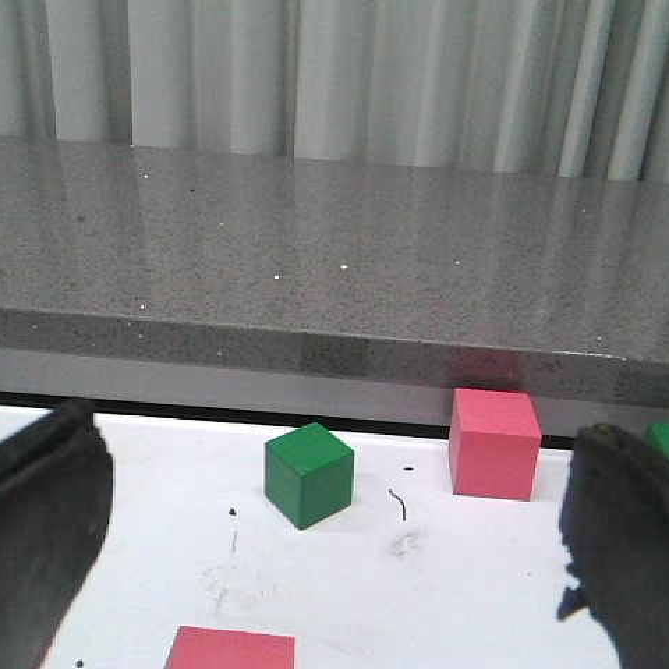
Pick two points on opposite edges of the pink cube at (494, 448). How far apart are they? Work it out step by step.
True size: about 8.2 cm
Opposite edges: (490, 497), (499, 391)
Size in pixels = sqrt((499 - 490)^2 + (497 - 391)^2) = 106 px
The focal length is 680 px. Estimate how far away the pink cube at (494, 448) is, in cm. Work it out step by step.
Distance = focal length * true size / size in pixels = 680 * 8.2 / 106 = 52.6 cm
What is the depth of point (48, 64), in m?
1.147
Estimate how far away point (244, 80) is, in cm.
110.2
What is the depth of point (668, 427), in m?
0.543
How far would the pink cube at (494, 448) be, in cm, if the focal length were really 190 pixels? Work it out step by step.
Distance = focal length * true size / size in pixels = 190 * 8.2 / 106 = 14.7 cm
